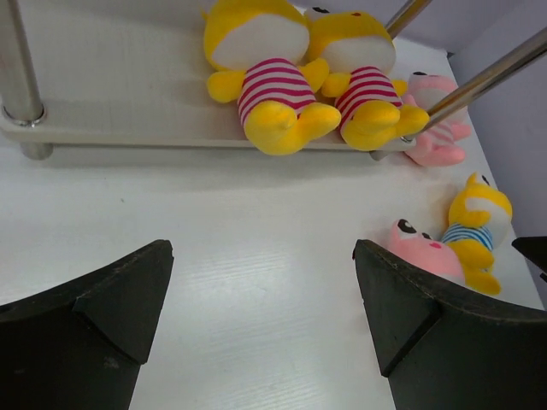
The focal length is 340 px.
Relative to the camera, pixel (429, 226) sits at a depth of 0.551 metres.
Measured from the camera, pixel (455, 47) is 0.780 metres away.
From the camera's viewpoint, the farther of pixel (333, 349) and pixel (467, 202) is pixel (467, 202).
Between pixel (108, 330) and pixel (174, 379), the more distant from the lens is pixel (174, 379).
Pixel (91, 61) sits 0.311 metres from the camera.
